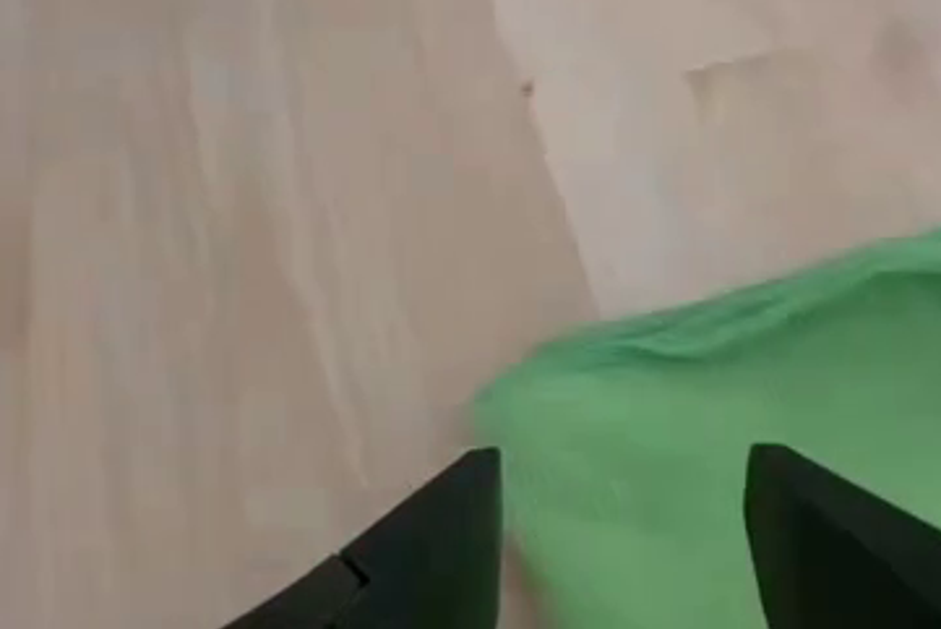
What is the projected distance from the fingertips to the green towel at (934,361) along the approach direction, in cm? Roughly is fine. 9 cm.
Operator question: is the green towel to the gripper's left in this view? No.
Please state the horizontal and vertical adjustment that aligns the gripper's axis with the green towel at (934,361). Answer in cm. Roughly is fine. Right 8 cm; down 2 cm.
